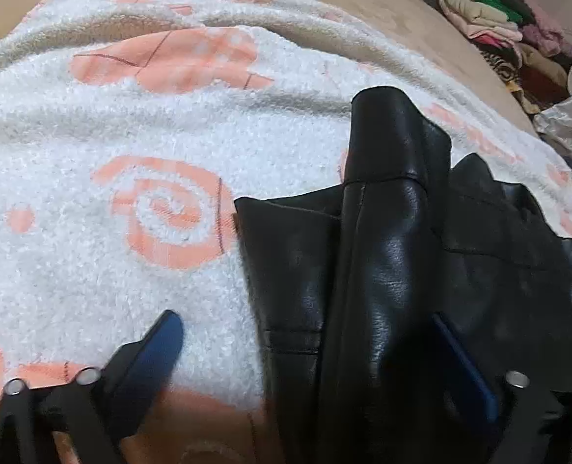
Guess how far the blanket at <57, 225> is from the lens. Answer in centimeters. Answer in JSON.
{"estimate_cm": 10.8}
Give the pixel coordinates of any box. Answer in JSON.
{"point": null}
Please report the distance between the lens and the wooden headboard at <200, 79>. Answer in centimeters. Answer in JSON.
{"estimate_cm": null}
